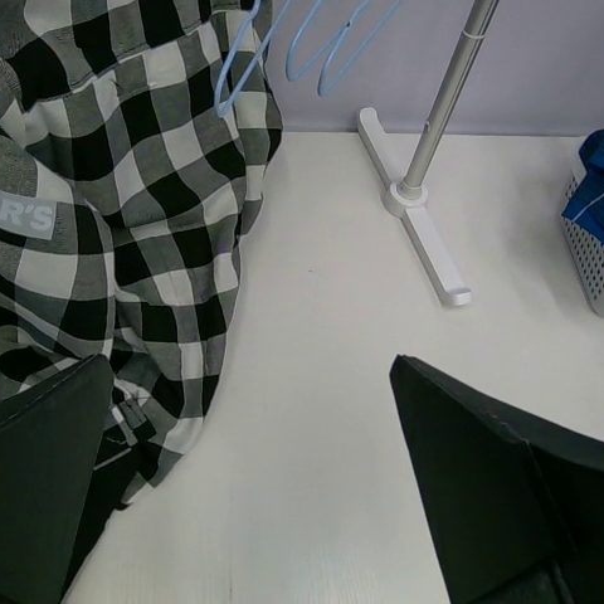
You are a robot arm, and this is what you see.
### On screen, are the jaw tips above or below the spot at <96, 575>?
above

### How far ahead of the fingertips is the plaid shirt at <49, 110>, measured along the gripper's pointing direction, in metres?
around 0.242m

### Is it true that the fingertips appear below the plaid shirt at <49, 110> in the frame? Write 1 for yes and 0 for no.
1

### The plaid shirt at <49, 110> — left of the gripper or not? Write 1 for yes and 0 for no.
1

